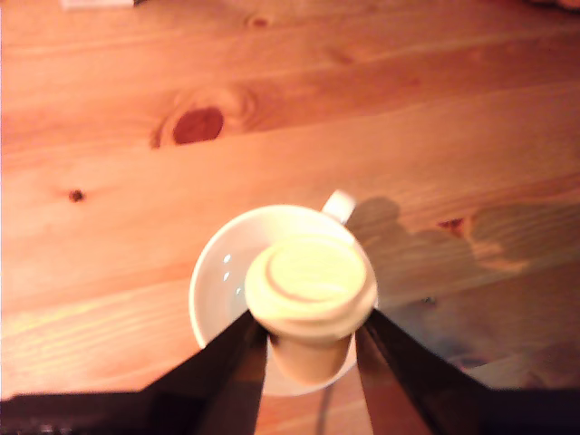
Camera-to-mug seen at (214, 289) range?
18.6 centimetres.
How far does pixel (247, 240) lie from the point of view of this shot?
19.6 centimetres.
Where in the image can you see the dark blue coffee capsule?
No dark blue coffee capsule in view.
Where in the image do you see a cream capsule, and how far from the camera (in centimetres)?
(310, 308), 9.7 centimetres
